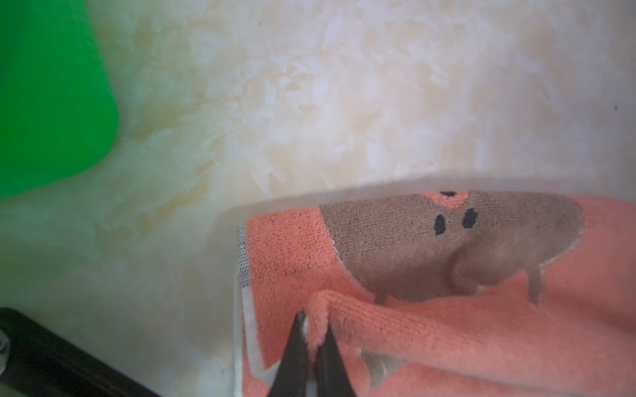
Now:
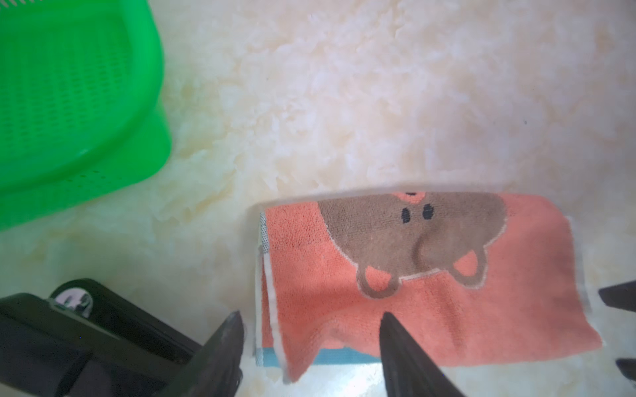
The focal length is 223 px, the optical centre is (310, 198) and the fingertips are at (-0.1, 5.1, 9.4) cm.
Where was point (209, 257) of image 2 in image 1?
[174, 283]
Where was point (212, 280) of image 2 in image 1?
[179, 315]
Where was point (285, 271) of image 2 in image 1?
[275, 313]
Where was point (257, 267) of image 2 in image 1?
[236, 303]
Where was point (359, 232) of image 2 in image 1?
[377, 250]
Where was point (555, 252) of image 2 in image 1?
out of view
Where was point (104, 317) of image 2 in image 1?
[27, 368]
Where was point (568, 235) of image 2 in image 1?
out of view
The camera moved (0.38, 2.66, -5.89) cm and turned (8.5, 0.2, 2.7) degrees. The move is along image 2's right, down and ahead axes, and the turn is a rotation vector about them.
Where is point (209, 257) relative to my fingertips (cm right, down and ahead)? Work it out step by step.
In image 1: (174, 283)
Lens distortion: small
Corrected for the turn = (174, 283) rotated by (-8.5, -0.2, -2.7) degrees = (168, 331)
Parallax in y = 331 − 257 = 74 px
Pixels from centre = 331 − 198 = 133 px
Depth = (focal length × move down − pixels from centre × move ahead) ÷ parallax = (223 × 2.66 − 133 × (-5.89)) ÷ 74 = (593.18 − (-783.37)) ÷ 74 = 1376.55 ÷ 74 = 18.6 cm
Right of the camera ≈ -8.4 cm
Down from the camera ≈ 4.6 cm
Offset = (right, down, depth) − fingertips = (-8.4, 4.6, 18.6) − (-0.1, 5.1, 9.4) = (-8.3, -0.5, 9.2) cm
If I closed now, would that point be between the fingertips? no
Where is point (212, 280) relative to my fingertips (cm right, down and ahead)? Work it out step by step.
In image 1: (179, 315)
Lens distortion: small
Corrected for the turn = (179, 315) rotated by (-8.5, -0.2, -2.7) degrees = (172, 368)
Parallax in y = 368 − 280 = 88 px
Pixels from centre = 368 − 198 = 170 px
Depth = (focal length × move down − pixels from centre × move ahead) ÷ parallax = (223 × 2.66 − 170 × (-5.89)) ÷ 88 = (593.18 − (-1001.3)) ÷ 88 = 1594.48 ÷ 88 = 18.1 cm
Right of the camera ≈ -7.9 cm
Down from the camera ≈ 6.3 cm
Offset = (right, down, depth) − fingertips = (-7.9, 6.3, 18.1) − (-0.1, 5.1, 9.4) = (-7.8, 1.2, 8.7) cm
If I closed now, would that point be between the fingertips? no
